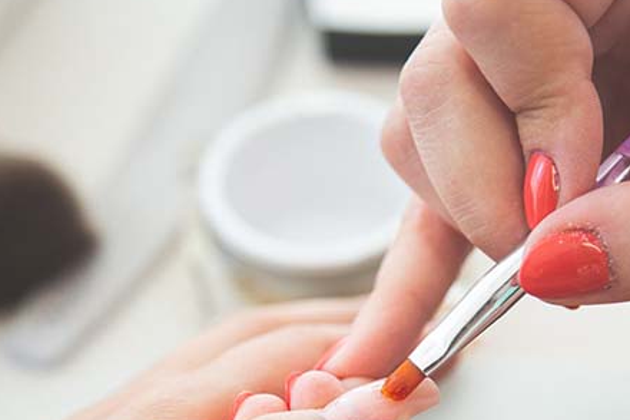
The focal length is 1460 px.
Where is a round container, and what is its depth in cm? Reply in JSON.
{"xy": [302, 195], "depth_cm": 36.1}
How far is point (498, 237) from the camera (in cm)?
26.9
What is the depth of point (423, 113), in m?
0.27
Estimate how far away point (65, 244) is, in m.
0.36
